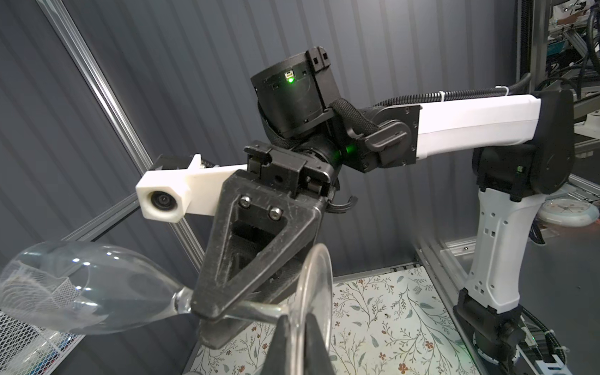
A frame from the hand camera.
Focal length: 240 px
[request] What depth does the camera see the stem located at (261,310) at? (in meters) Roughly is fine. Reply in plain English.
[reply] The stem located at (261,310) lies at roughly 0.12 m from the camera.
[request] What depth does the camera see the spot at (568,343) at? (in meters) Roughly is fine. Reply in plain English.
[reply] The spot at (568,343) lies at roughly 0.45 m from the camera.
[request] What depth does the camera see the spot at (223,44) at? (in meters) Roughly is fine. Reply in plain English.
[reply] The spot at (223,44) lies at roughly 0.58 m from the camera.
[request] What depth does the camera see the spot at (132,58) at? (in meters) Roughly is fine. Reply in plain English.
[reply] The spot at (132,58) lies at roughly 0.61 m from the camera.
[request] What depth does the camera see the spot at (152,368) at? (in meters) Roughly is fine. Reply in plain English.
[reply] The spot at (152,368) lies at roughly 0.60 m from the camera.
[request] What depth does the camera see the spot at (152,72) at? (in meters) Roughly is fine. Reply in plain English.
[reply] The spot at (152,72) lies at roughly 0.62 m from the camera.
